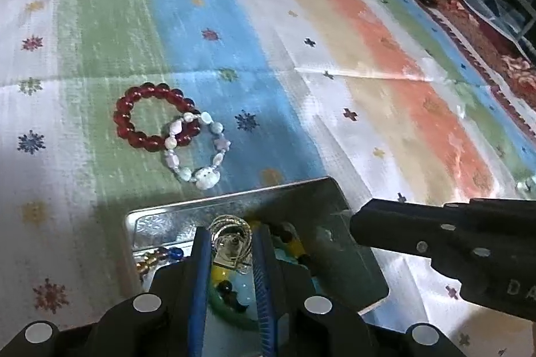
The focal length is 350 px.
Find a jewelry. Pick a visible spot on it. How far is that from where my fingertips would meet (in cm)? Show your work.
Where the fingertips would meet: pixel (229, 245), depth ≈ 13.1 cm
Jewelry: pixel (203, 176), depth ≈ 27.6 cm
Ahead = object depth - fingertip depth = 27.6 - 13.1 = 14.5 cm
Right of the fingertips ≈ -2.0 cm
Down from the fingertips ≈ -1.7 cm
Total distance = √(ahead² + right² + down²) = √(14.5² + (-2.0)² + (-1.7)²) = 14.7 cm
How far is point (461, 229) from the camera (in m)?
0.123
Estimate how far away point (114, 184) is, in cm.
25.1
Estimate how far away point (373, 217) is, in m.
0.154
